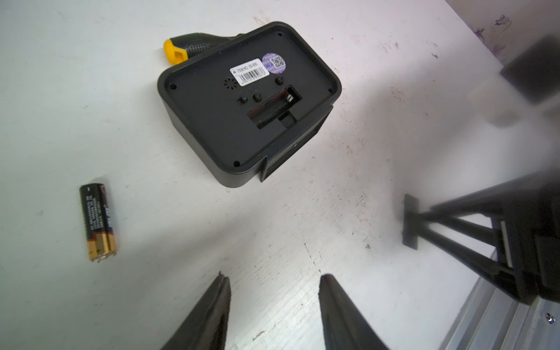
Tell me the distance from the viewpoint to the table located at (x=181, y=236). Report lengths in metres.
Roughly 0.155 m
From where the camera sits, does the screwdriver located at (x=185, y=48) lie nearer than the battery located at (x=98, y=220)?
Nope
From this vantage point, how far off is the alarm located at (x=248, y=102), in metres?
Roughly 0.166 m
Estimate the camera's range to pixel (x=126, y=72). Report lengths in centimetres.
Roughly 18.4 cm
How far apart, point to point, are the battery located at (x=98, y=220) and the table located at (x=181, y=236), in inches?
Roughly 2.1 in
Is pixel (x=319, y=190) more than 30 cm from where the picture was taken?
Nope
